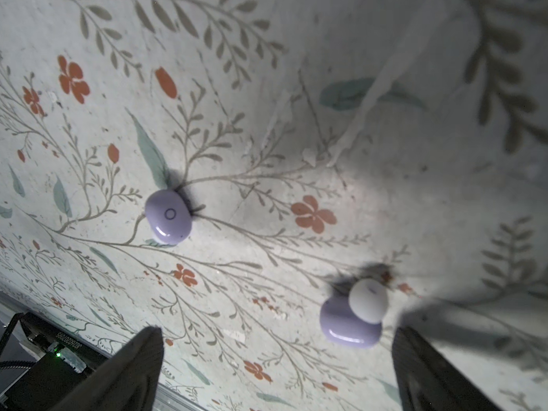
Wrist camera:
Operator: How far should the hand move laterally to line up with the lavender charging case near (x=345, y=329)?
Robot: 2.2 centimeters to the right
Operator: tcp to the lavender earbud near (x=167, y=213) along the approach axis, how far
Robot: roughly 2.4 centimeters
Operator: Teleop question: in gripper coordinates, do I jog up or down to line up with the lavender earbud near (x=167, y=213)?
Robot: up
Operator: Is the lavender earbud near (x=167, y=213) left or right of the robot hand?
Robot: left
